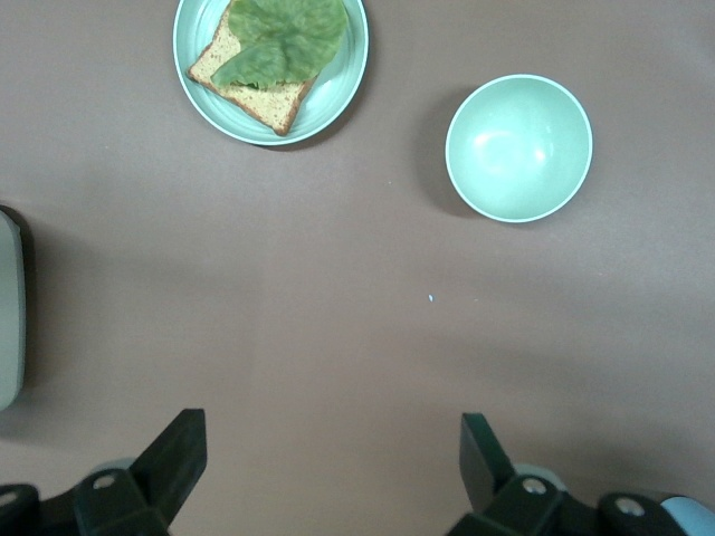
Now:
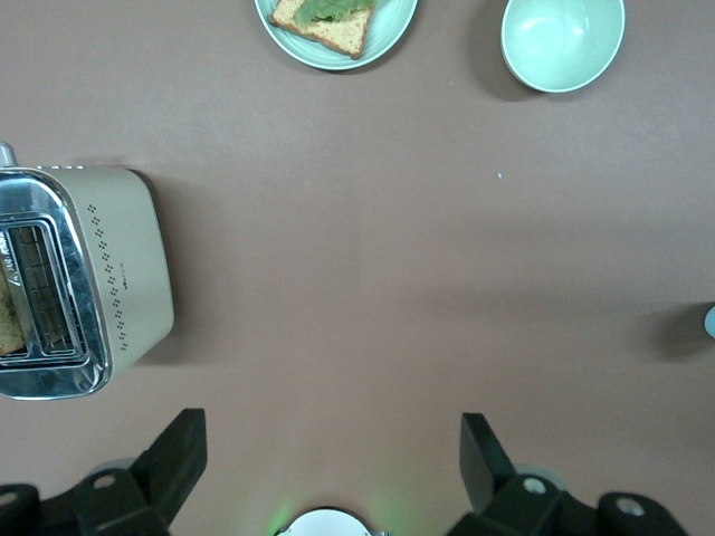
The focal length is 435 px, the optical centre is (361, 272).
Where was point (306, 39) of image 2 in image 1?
[229, 102]
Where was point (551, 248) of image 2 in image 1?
[480, 392]
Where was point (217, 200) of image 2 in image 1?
[99, 261]
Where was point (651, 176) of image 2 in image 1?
[608, 332]
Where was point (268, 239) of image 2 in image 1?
[150, 317]
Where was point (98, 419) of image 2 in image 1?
out of view
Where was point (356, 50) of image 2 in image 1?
[280, 127]
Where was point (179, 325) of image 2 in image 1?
[29, 398]
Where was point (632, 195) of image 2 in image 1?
[584, 350]
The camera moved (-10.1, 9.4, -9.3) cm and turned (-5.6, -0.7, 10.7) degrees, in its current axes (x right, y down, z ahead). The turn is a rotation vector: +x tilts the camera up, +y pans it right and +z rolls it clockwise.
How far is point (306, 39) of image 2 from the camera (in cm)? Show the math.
Same point in image 1: (229, 102)
Lens distortion: small
With the camera's turn undone = (229, 102) rotated by (5.6, 0.7, -10.7) degrees = (195, 81)
Shift in x = 195 − 306 = -111 px
Pixels from centre = 195 − 361 = -166 px
Depth = (focal length × move right − pixels from centre × move ahead) / shift = (435 × (-10.1) − (-166) × (-9.3)) / (-111) = (-4393.5 − 1543.8) / (-111) = -5937.3 / (-111) = 53.5 cm
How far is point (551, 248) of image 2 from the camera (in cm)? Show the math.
Same point in image 1: (480, 392)
Lens distortion: small
With the camera's turn undone = (480, 392) rotated by (5.6, 0.7, -10.7) degrees = (499, 324)
Shift in y = 324 − 248 = 76 px
Pixels from centre = 324 − 272 = 52 px
Depth = (focal length × move down − pixels from centre × move ahead) / shift = (435 × 9.4 − 52 × (-9.3)) / 76 = (4089 − (-483.6)) / 76 = 4572.6 / 76 = 60.2 cm
